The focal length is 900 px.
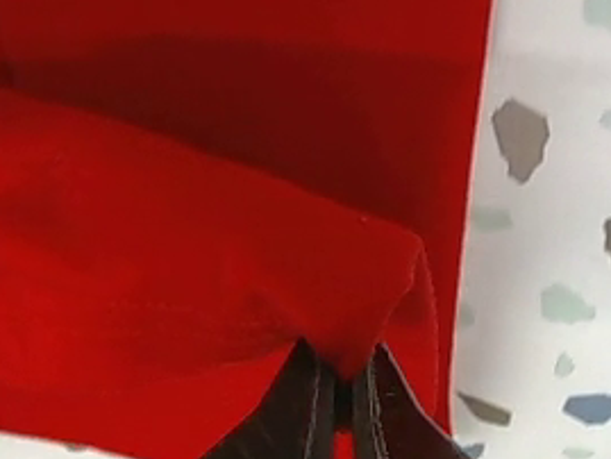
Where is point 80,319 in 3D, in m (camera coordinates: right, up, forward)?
(-0.039, -0.016, 0.157)

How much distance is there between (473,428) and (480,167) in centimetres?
9.0

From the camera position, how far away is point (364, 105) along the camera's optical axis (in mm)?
190

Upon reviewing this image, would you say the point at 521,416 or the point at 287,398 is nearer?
the point at 287,398

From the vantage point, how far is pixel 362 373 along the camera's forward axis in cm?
12.5

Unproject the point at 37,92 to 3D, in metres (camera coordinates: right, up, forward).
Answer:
(-0.058, 0.030, 0.199)

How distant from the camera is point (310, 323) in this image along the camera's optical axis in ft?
0.444

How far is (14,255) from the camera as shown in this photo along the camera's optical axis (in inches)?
6.13

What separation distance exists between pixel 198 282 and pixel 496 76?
8.3cm

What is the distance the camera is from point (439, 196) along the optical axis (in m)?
0.203

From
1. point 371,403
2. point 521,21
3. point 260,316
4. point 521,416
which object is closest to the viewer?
point 371,403

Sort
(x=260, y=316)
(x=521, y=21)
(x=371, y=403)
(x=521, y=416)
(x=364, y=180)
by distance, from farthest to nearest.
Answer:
(x=521, y=416)
(x=364, y=180)
(x=521, y=21)
(x=260, y=316)
(x=371, y=403)

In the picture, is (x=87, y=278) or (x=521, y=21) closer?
(x=87, y=278)

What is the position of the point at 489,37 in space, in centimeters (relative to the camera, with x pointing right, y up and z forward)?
(3.8, 3.9, 18.3)

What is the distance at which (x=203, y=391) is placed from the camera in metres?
0.238

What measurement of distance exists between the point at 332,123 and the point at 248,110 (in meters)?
0.018

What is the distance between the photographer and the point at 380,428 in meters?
0.101

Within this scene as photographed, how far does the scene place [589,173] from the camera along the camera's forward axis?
7.79 inches

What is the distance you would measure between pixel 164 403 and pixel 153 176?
0.366ft

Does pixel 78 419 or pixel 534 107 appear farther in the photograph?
pixel 78 419

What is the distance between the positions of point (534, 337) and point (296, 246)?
11.5cm

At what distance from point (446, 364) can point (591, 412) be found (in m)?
0.044

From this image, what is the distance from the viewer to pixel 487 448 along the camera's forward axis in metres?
0.260
